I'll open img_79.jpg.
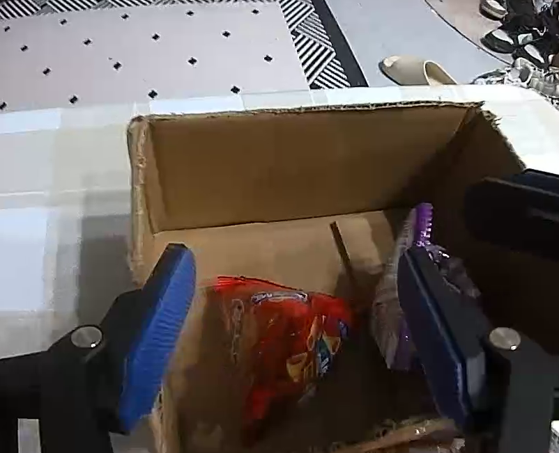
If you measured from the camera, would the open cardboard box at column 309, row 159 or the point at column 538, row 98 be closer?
open cardboard box at column 309, row 159
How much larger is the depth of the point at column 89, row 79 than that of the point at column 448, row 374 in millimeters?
1061
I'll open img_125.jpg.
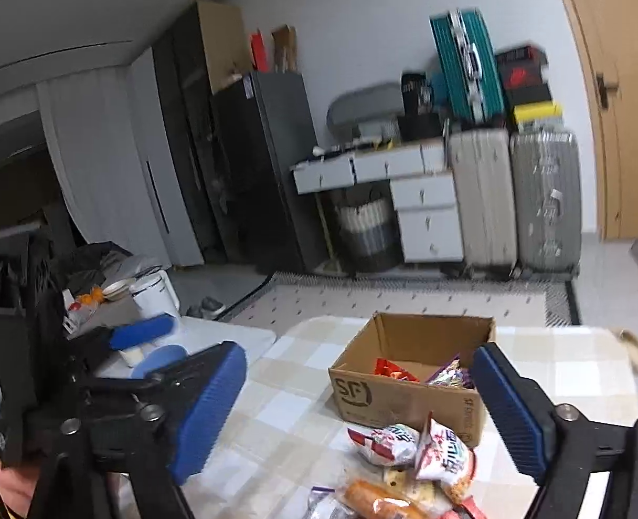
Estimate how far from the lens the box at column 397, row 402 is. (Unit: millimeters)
402
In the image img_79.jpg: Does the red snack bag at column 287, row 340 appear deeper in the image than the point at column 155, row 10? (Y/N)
N
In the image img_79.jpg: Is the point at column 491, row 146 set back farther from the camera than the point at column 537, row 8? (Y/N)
N
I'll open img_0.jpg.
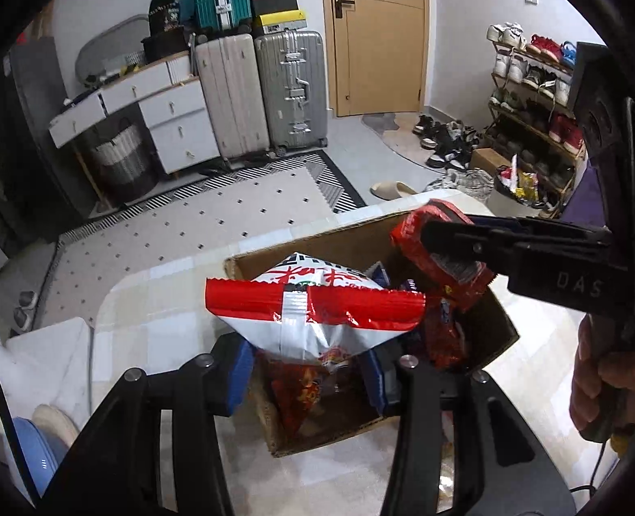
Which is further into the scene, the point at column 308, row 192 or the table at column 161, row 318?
point at column 308, row 192
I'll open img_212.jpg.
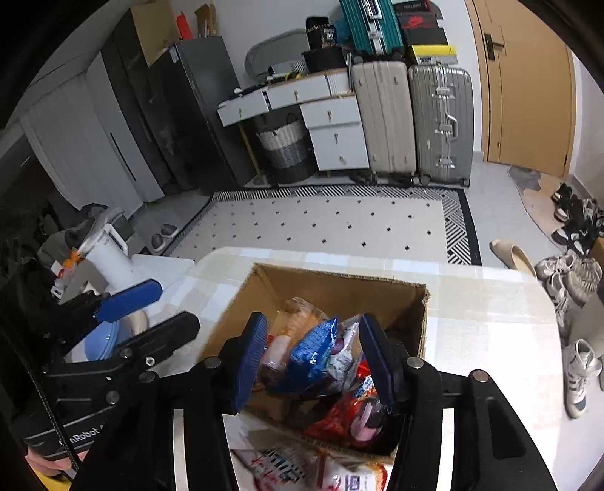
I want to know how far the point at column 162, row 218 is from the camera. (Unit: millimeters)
2224
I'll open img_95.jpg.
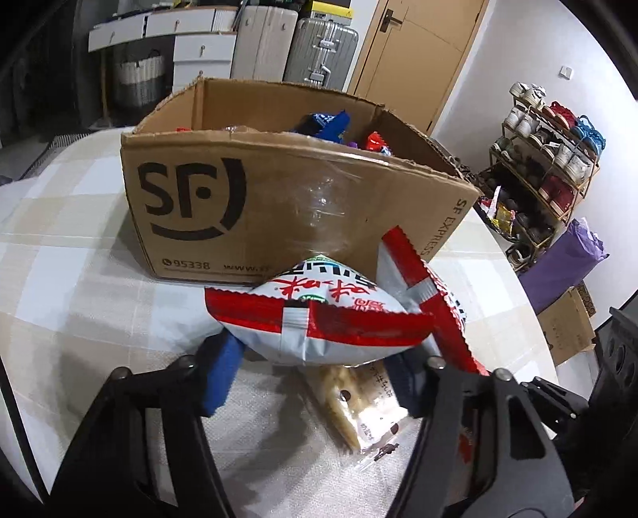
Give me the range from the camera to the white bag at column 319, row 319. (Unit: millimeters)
75
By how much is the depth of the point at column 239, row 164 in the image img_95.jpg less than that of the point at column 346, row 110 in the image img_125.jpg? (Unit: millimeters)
2297
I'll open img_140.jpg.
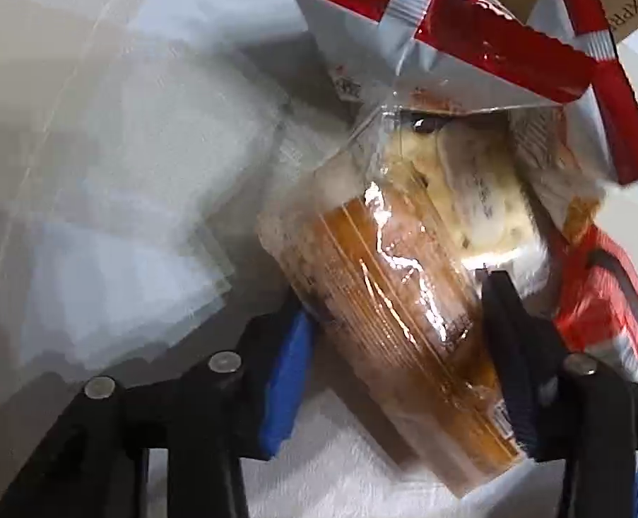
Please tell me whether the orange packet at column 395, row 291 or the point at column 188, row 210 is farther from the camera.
point at column 188, row 210
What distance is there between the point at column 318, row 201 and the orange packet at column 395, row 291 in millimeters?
30
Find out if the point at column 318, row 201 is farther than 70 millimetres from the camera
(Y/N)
Y
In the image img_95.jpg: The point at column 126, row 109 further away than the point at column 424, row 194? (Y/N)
Y
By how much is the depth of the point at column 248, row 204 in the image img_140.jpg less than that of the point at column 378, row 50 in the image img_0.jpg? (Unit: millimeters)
1627
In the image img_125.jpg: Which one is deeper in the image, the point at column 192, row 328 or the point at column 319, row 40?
point at column 319, row 40
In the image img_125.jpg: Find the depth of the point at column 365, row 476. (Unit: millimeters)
368
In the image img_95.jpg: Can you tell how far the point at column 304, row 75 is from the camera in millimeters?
1331
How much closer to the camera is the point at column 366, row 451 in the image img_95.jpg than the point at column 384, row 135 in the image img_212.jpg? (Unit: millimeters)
1279
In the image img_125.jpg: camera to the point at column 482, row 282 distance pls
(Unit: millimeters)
1810
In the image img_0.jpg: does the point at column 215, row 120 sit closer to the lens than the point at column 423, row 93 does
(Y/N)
Y
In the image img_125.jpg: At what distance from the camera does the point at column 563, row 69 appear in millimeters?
1516
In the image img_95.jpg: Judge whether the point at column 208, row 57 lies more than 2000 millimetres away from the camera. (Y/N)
N
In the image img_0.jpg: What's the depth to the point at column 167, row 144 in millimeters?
1312
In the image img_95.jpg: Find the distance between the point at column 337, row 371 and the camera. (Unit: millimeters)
116
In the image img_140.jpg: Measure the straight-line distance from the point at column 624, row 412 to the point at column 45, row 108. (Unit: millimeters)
190
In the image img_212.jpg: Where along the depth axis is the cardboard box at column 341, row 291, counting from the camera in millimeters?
267
